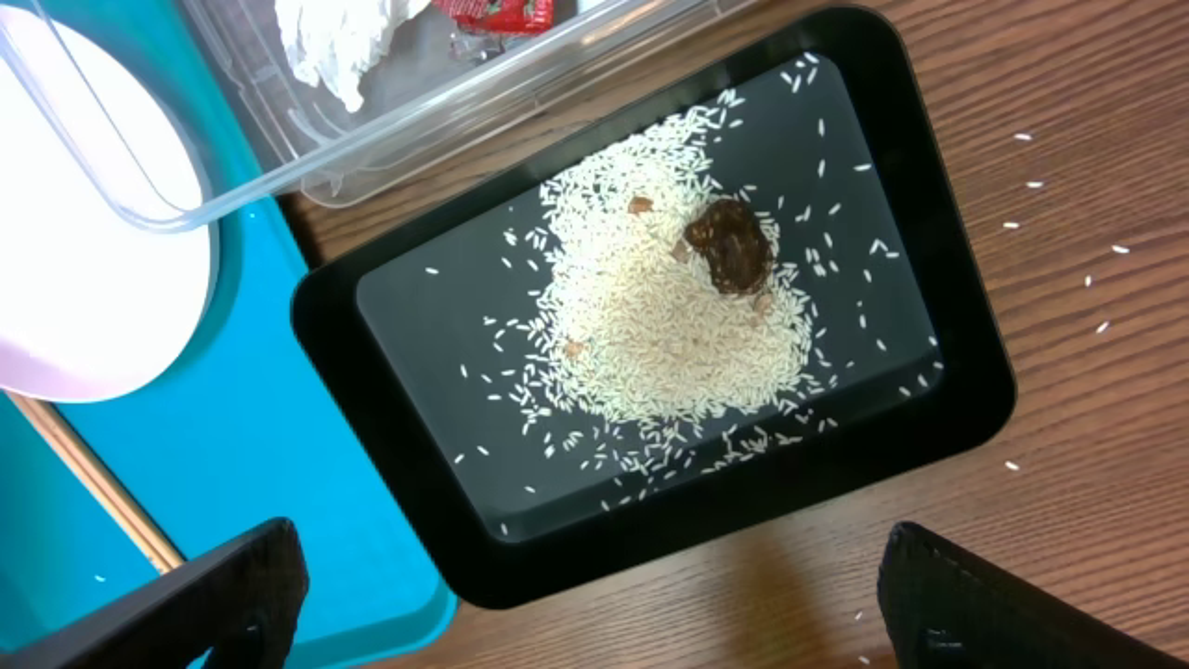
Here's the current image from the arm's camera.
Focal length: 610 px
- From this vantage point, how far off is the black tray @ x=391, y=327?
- About 303 mm.
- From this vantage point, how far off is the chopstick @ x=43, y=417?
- About 333 mm.
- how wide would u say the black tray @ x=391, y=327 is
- Probably around 274 mm.
